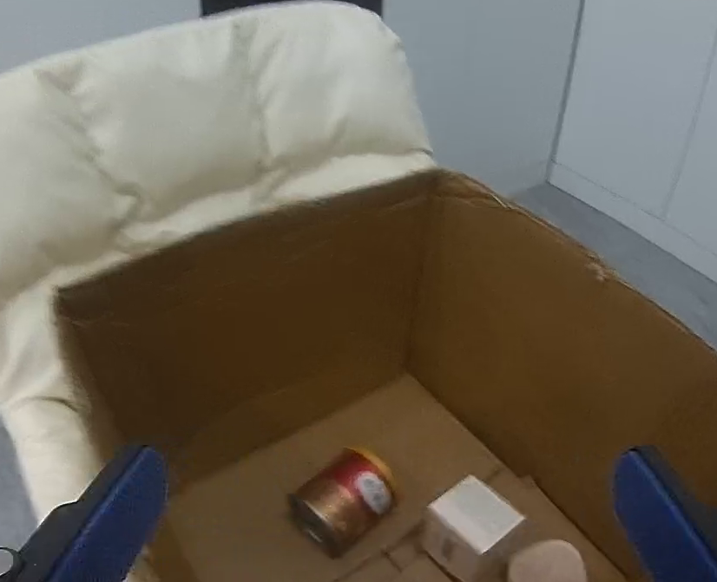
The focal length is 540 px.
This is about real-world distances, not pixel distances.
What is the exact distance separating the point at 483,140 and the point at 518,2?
39.6 centimetres

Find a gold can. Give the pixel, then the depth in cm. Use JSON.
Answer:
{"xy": [345, 500], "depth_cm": 34.1}

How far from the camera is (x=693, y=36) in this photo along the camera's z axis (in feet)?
3.531

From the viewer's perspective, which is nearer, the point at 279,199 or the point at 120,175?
the point at 120,175

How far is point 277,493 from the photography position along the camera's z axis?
397mm

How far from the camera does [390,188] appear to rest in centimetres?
35.7

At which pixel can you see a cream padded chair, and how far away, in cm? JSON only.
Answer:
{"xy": [149, 144], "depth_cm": 43.2}

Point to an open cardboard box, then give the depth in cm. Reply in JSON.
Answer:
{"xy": [531, 300], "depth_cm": 34.3}

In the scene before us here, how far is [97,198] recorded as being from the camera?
0.410 m

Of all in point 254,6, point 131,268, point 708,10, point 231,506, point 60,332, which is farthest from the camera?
point 708,10

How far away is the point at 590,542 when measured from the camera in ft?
1.196

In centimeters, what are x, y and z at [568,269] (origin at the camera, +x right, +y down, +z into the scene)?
(12.8, -1.3, 30.9)

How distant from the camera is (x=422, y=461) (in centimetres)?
42.5

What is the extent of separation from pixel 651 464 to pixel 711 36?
4.711ft

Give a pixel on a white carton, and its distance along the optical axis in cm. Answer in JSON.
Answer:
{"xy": [472, 530], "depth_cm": 32.0}

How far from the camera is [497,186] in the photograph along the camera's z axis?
5.056 feet

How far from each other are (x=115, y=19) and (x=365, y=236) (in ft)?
2.028

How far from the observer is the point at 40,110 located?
0.362m

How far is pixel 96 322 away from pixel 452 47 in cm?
109.1

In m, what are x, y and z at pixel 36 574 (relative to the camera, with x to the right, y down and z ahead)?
(-0.051, 0.043, 0.063)

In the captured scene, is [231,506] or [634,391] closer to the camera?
[634,391]
